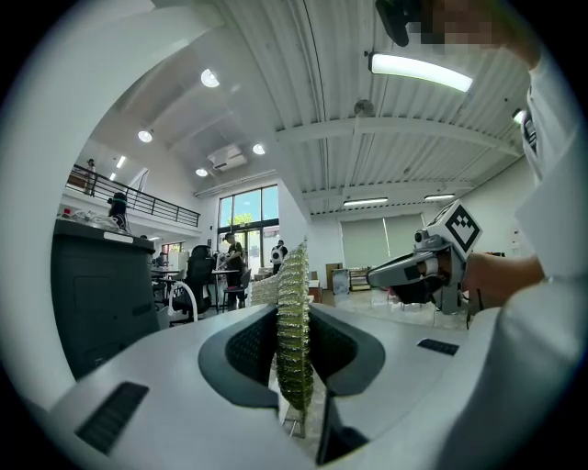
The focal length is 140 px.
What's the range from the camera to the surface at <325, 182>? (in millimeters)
2965
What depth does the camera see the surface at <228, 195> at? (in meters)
6.591
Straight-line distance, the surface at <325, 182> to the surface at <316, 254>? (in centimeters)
279.1
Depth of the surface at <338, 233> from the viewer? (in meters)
4.961
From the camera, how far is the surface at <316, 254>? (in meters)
4.989
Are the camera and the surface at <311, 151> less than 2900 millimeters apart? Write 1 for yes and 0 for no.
1
